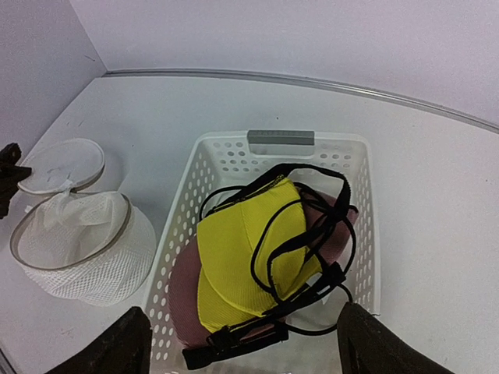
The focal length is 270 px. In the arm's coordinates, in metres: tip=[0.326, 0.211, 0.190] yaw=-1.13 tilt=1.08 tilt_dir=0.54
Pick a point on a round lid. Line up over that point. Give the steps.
Round lid: at (72, 163)
Spot straight below the gripper: (279, 339)
Error right in the picture ≈ -0.291 m
Error up in the picture ≈ 0.225 m
Picture right, in the arm's axes = (cos(yaw), sin(yaw)) = (cos(-1.13), sin(-1.13)) = (0.427, -0.904)
Picture up, in the arm's axes = (-sin(yaw), cos(yaw)) = (0.904, 0.427)
Move = error right × picture right + error up × picture up = -0.291 × (0.427, -0.904) + 0.225 × (0.904, 0.427) = (0.079, 0.359) m
Target = tip + move = (0.326, 0.211) + (0.079, 0.359) = (0.405, 0.570) m
Length of the move = √(0.079² + 0.359²) = 0.368 m
Lined up before the move (within 0.02 m)? 0.368 ≥ 0.02, so no
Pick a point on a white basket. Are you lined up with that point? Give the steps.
White basket: at (224, 159)
Spot straight below the gripper: (279, 339)
Error right in the picture ≈ -0.056 m
Error up in the picture ≈ 0.220 m
Picture right, in the arm's axes = (cos(yaw), sin(yaw)) = (cos(-1.13), sin(-1.13)) = (0.427, -0.904)
Picture up, in the arm's axes = (-sin(yaw), cos(yaw)) = (0.904, 0.427)
Move = error right × picture right + error up × picture up = -0.056 × (0.427, -0.904) + 0.220 × (0.904, 0.427) = (0.175, 0.145) m
Target = tip + move = (0.326, 0.211) + (0.175, 0.145) = (0.501, 0.356) m
Length of the move = √(0.175² + 0.145²) = 0.227 m
Lined up (within 0.02 m)? 0.227 ≥ 0.02, so no
